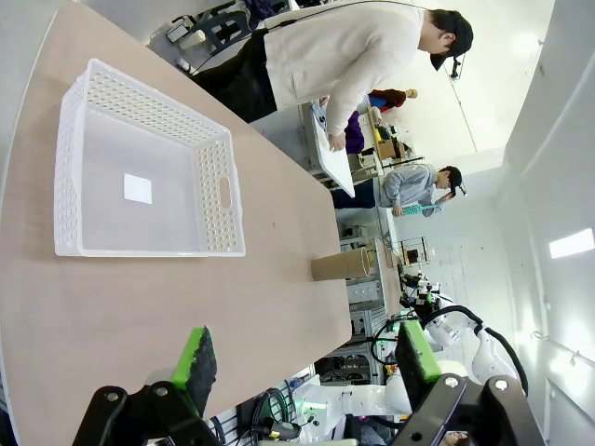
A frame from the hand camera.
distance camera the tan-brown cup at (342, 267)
36.3 in

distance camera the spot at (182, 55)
84.4 in

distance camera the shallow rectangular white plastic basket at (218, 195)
20.7 in

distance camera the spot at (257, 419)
29.2 in

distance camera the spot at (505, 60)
123.9 in

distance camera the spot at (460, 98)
146.9 in

